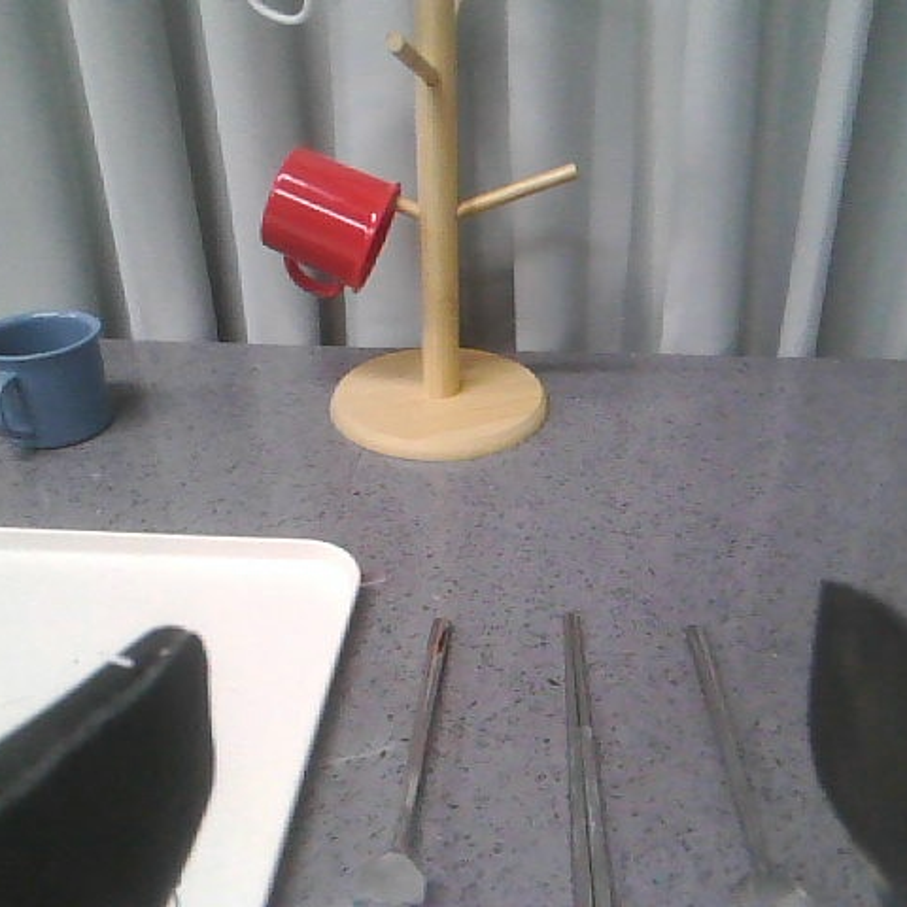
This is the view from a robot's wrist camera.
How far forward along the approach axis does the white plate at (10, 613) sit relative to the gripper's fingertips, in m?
0.296 metres.

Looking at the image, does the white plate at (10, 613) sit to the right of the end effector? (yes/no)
No.

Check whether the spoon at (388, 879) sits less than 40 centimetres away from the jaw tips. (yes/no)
Yes.

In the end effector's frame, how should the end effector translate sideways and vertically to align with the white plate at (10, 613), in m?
0.242 metres to the left; 0.171 metres down.

